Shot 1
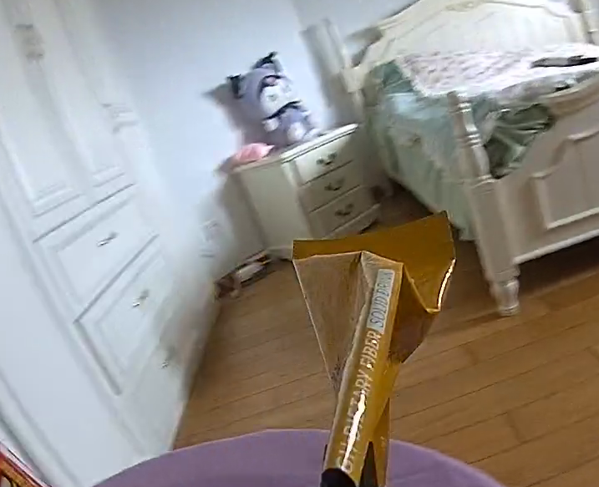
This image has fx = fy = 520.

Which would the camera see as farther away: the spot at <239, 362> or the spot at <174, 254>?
The spot at <174, 254>

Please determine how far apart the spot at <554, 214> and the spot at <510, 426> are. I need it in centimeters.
73 centimeters

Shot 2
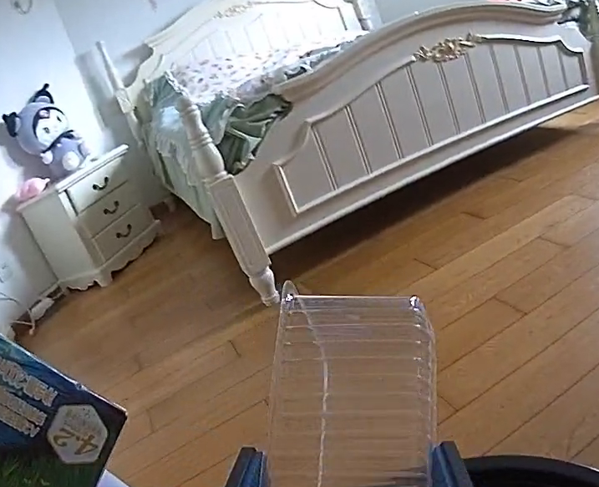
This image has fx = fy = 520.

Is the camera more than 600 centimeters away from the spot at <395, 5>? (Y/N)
N

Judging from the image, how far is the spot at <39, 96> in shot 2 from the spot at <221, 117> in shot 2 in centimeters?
187 centimeters

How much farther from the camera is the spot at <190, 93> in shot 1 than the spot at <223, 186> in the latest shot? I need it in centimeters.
131 centimeters

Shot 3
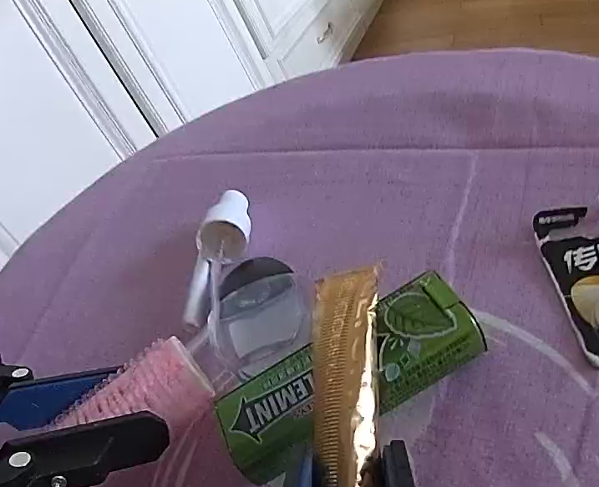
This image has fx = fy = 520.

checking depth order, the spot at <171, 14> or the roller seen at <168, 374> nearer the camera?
The roller seen at <168, 374>

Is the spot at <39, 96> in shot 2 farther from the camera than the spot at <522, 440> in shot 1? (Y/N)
Y

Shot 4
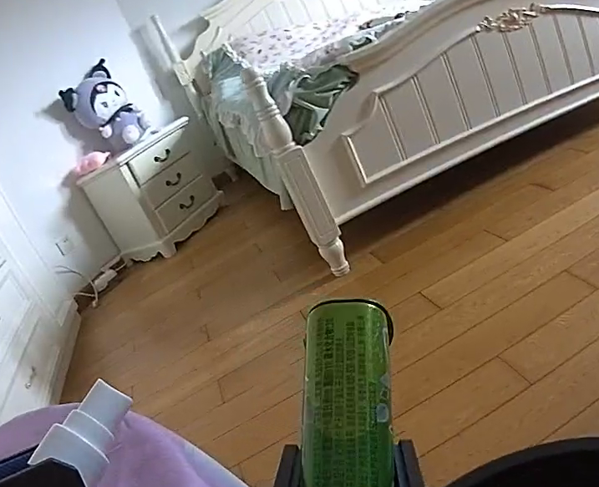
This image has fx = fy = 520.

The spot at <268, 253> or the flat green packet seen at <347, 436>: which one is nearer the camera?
The flat green packet seen at <347, 436>

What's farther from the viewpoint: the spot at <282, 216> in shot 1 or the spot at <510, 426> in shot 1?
The spot at <282, 216> in shot 1

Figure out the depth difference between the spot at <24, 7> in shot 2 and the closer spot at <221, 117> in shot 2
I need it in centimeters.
123 centimeters

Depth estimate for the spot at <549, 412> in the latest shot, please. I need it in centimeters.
80 centimeters

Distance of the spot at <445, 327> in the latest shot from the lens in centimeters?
116 centimeters

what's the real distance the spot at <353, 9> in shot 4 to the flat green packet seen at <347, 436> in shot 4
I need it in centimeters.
372 centimeters

